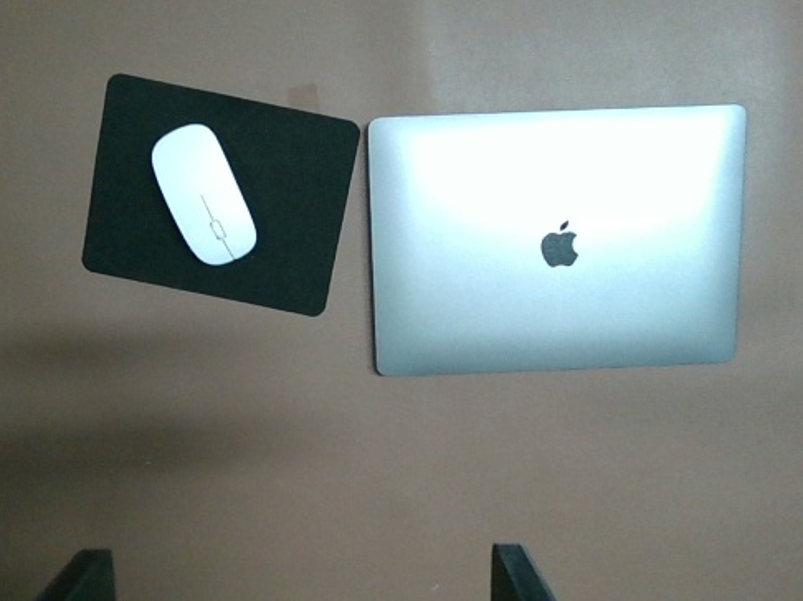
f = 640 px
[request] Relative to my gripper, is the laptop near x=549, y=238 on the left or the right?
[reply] right
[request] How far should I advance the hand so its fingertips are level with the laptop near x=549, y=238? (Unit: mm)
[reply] 369 millimetres
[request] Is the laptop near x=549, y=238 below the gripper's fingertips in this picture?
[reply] no
